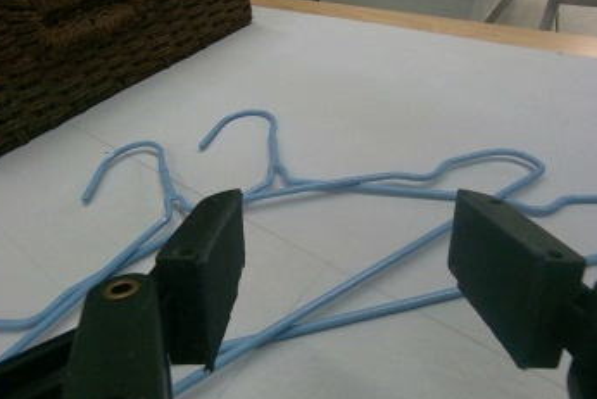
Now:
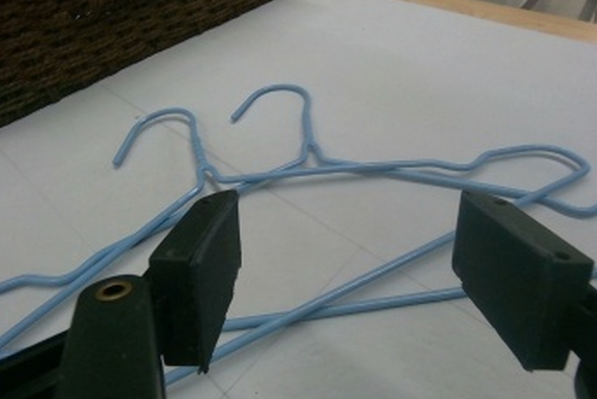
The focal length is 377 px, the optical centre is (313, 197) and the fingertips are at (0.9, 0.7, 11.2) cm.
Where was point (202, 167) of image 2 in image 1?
[170, 197]
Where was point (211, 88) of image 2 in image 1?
[179, 119]
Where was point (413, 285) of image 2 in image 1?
[381, 297]
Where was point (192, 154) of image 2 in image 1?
[160, 185]
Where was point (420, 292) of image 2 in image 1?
[388, 303]
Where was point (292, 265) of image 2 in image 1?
[261, 286]
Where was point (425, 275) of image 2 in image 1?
[392, 286]
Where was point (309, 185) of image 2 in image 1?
[276, 206]
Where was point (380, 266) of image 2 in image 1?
[349, 279]
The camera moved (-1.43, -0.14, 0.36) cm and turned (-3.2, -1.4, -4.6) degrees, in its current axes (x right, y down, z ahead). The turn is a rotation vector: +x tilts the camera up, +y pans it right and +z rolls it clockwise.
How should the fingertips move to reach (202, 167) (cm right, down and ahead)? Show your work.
Match in image 1: (170, 197)
Lens distortion: small
Without the rotation = (170, 197) rotated by (3.2, 1.4, 4.6) degrees = (181, 165)
Disparity in x = 181 - 202 = -21 px
Pixels from centre = 181 - 313 = -132 px
Depth = (focal length * move right - pixels from centre * move ahead) / disparity = (377 * (-1.43) - (-132) * 0.36) / (-21) = (-539.11 - (-47.52)) / (-21) = -491.59 / (-21) = 23.4 cm
Right of the camera = (x - centre x) * depth / focal length = (202 - 313) * 23.4 / 377 = -6.9 cm
Down from the camera = (y - centre y) * depth / focal length = (167 - 197) * 23.4 / 377 = -1.9 cm
From the fingertips = (right, down, depth) - fingertips = (-6.9, -1.9, 23.4) - (0.9, 0.7, 11.2) = (-7.8, -2.6, 12.2) cm
If I closed now, would that point be between the fingertips? no
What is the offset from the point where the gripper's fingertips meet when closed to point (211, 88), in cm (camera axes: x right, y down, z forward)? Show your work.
Match in image 1: (179, 119)
Lens distortion: small
Without the rotation = (179, 119) rotated by (3.2, 1.4, 4.6) degrees = (195, 87)
Disparity in x = 195 - 211 = -16 px
Pixels from centre = 195 - 313 = -118 px
Depth = (focal length * move right - pixels from centre * move ahead) / disparity = (377 * (-1.43) - (-118) * 0.36) / (-16) = (-539.11 - (-42.48)) / (-16) = -496.63 / (-16) = 31.0 cm
Right of the camera = (x - centre x) * depth / focal length = (211 - 313) * 31.0 / 377 = -8.4 cm
Down from the camera = (y - centre y) * depth / focal length = (88 - 197) * 31.0 / 377 = -9.0 cm
From the fingertips = (right, down, depth) - fingertips = (-8.4, -9.0, 31.0) - (0.9, 0.7, 11.2) = (-9.3, -9.7, 19.8) cm
If I closed now, would that point be between the fingertips? no
